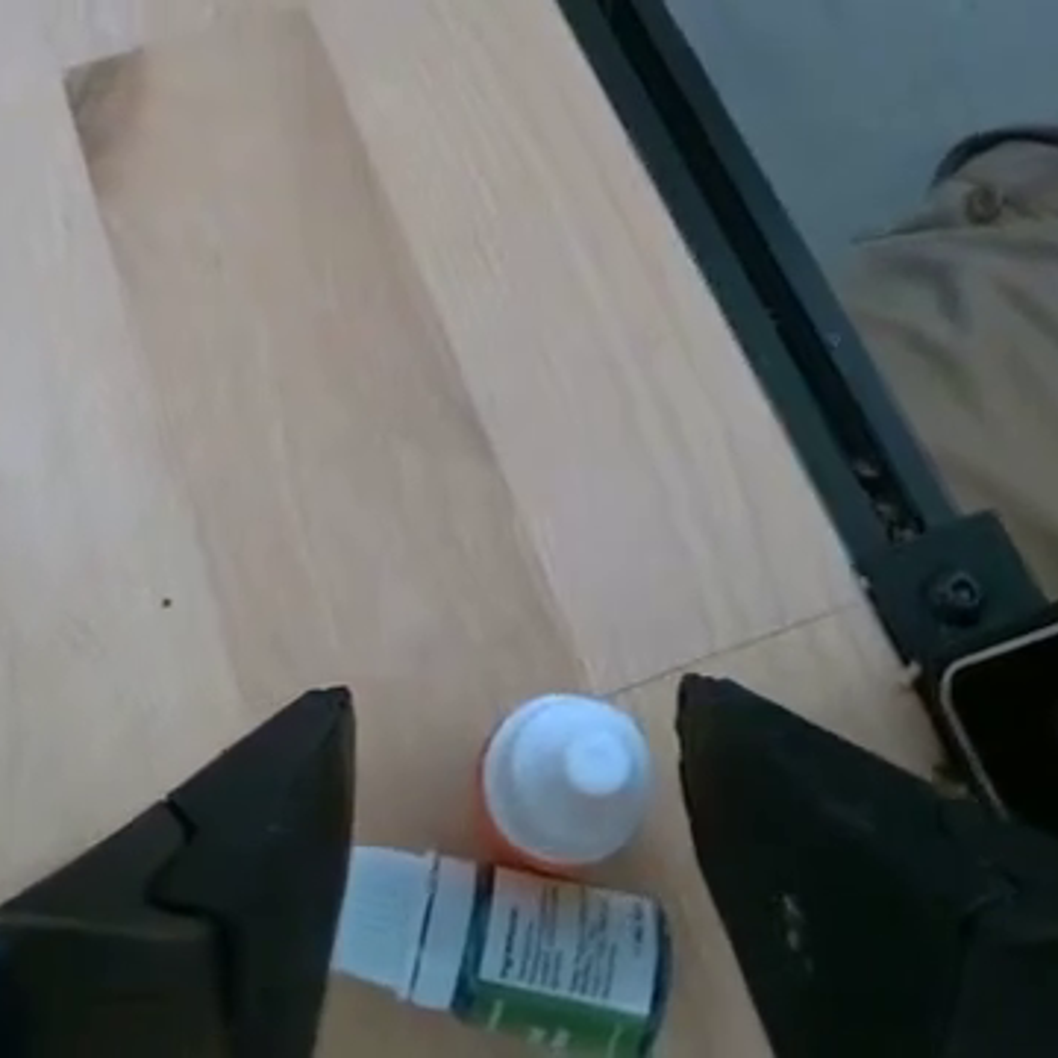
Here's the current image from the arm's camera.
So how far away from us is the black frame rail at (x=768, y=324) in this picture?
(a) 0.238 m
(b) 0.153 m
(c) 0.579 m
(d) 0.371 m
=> b
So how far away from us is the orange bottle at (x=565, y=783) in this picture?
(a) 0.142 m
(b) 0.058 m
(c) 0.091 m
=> c
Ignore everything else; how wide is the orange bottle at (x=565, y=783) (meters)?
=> 0.017 m
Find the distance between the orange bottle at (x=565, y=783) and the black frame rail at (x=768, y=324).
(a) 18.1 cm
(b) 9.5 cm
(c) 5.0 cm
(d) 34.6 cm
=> b
